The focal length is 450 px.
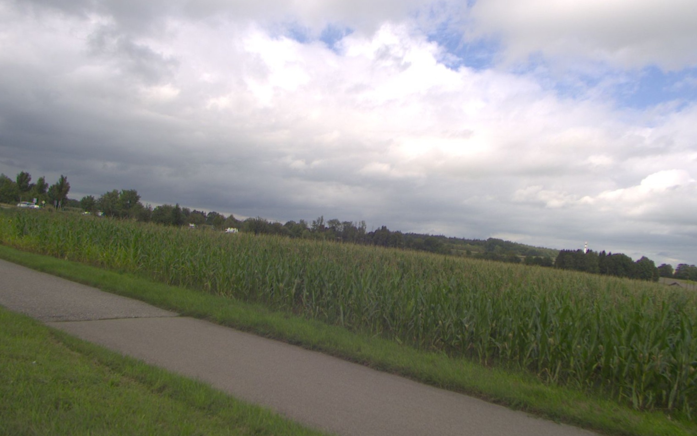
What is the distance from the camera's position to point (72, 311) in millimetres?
8676

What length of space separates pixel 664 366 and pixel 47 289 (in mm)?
12603

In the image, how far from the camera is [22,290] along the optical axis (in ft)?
33.1

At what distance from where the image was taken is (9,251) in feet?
53.3

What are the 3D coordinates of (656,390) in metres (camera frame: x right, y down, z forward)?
(5.07, 2.72, 7.26)

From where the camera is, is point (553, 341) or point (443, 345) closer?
point (553, 341)

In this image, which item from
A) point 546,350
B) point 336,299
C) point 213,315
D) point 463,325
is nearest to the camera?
point 546,350

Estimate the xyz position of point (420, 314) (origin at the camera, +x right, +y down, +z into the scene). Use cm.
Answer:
(147, 189, 907)

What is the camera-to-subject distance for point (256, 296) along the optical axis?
12.7 m

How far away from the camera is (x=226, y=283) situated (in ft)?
38.9

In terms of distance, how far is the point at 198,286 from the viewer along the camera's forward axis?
44.0ft

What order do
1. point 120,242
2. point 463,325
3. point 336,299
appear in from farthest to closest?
point 120,242 > point 336,299 > point 463,325

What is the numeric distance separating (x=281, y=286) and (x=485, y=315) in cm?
601

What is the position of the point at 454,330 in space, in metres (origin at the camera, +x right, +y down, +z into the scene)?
(2.05, 2.10, 8.64)

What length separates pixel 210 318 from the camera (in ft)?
30.9

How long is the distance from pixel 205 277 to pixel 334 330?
18.6 ft

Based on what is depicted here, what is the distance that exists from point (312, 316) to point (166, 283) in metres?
5.10

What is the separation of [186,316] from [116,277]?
4.24 meters

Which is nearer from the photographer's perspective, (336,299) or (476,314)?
(476,314)

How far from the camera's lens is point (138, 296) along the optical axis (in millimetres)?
10883

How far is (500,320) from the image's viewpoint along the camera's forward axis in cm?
982

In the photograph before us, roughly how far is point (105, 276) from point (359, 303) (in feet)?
24.9

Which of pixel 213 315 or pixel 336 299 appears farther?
pixel 336 299
